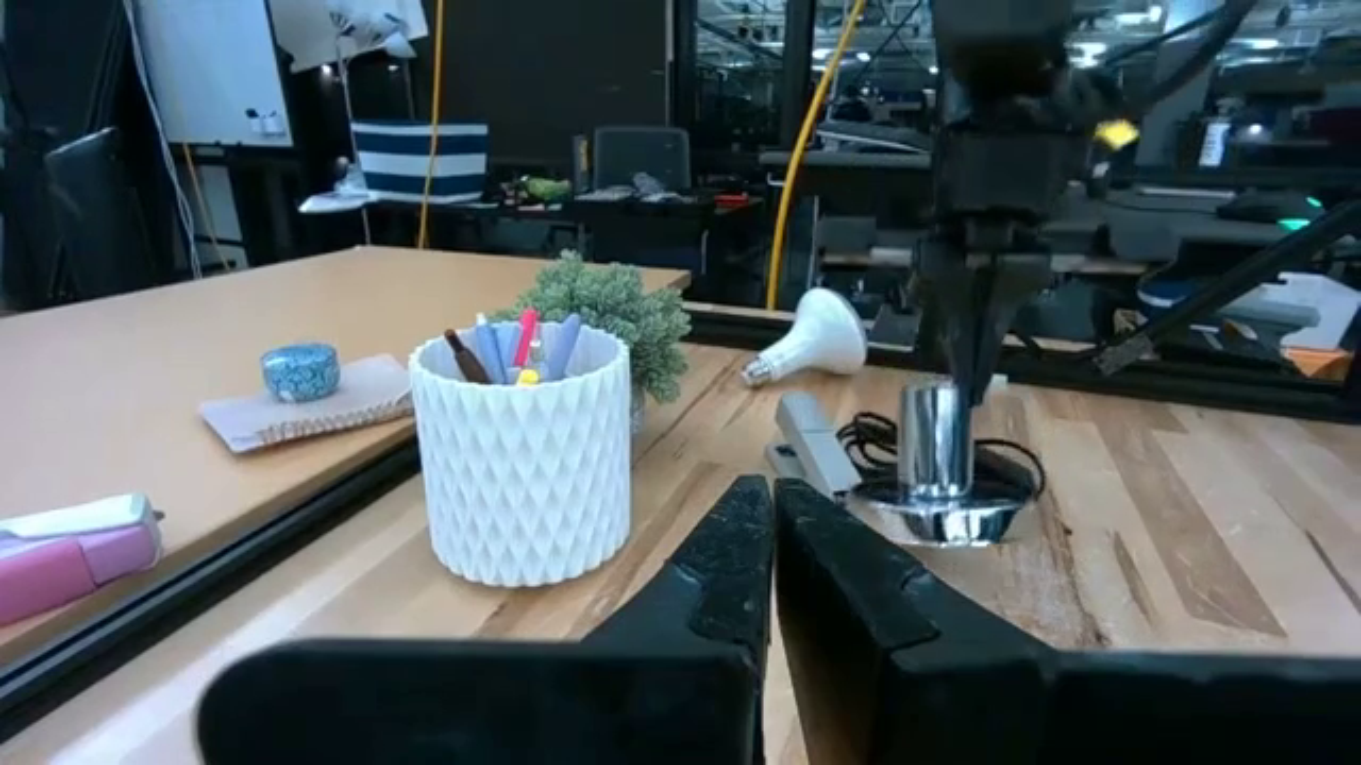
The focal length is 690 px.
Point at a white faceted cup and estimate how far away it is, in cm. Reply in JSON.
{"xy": [522, 460], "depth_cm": 34.1}
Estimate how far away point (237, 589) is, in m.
0.377
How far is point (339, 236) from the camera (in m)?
2.799
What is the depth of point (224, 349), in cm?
76.8
